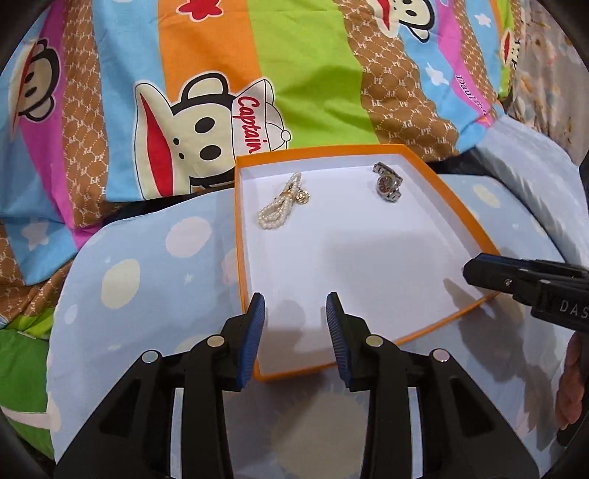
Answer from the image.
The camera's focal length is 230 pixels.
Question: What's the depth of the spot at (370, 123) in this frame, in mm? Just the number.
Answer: 299

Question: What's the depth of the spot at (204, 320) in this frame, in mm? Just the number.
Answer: 142

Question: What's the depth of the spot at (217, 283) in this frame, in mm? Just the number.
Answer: 162

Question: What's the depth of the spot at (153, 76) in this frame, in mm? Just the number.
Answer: 181

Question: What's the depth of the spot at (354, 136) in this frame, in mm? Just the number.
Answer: 305

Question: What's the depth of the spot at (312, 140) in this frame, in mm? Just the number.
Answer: 296

